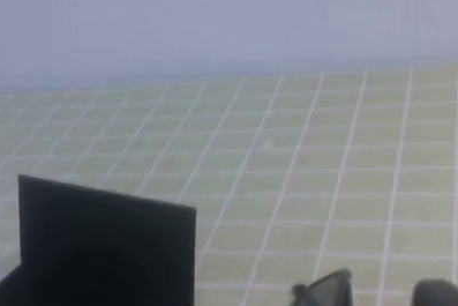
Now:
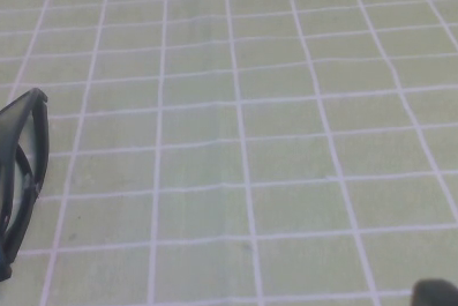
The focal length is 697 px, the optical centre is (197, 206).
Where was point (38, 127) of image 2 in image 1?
[344, 305]
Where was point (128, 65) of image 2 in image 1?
[422, 241]
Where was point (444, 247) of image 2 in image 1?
out of view
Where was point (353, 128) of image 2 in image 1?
out of view
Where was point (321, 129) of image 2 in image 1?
out of view
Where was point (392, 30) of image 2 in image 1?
out of view
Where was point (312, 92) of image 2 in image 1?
out of view
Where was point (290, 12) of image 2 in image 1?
out of view
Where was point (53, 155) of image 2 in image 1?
out of view
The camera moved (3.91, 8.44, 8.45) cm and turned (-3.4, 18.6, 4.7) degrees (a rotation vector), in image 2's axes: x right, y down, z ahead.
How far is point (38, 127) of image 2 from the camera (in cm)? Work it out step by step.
Match in image 1: (344, 305)
Lens distortion: small
Corrected for the turn = (344, 305) rotated by (3.4, -18.6, -4.7) degrees = (121, 259)
Shift in y = 259 - 127 = 132 px
Pixels from centre = 259 - 206 = 53 px
Depth = (focal length * move down - pixels from centre * move ahead) / shift = (697 * 8.44 - 53 * 8.45) / 132 = (5882.68 - 447.85) / 132 = 5434.83 / 132 = 41.2 cm
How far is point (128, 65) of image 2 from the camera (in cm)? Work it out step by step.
Match in image 1: (422, 241)
Lens distortion: small
Corrected for the turn = (422, 241) rotated by (3.4, -18.6, -4.7) degrees = (189, 190)
Shift in y = 190 - 65 = 125 px
Pixels from centre = 190 - 206 = -16 px
Depth = (focal length * move down - pixels from centre * move ahead) / shift = (697 * 8.44 - (-16) * 8.45) / 125 = (5882.68 - (-135.2)) / 125 = 6017.88 / 125 = 48.1 cm
